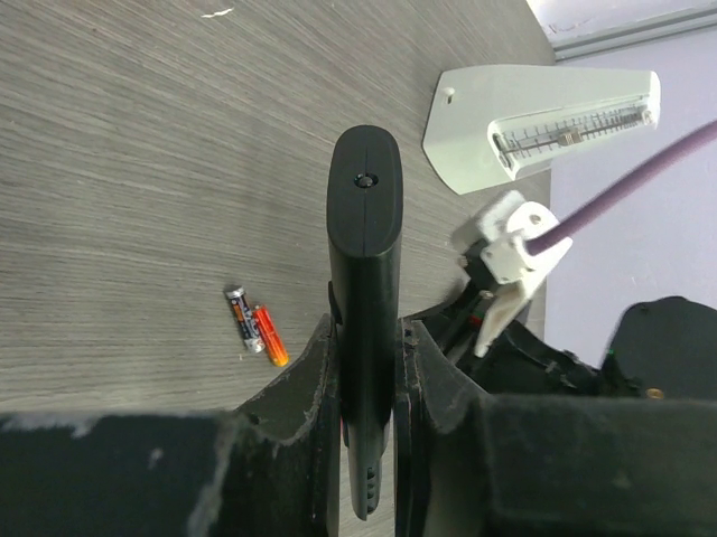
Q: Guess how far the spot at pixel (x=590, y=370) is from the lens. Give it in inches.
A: 10.0 inches.
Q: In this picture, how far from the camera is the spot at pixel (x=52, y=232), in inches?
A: 8.5 inches.
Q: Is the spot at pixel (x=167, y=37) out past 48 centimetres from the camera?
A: No.
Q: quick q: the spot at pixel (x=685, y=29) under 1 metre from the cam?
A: Yes.
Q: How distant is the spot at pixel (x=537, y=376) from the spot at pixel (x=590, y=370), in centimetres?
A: 3.0 centimetres.
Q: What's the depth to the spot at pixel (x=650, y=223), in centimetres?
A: 75.2 centimetres.
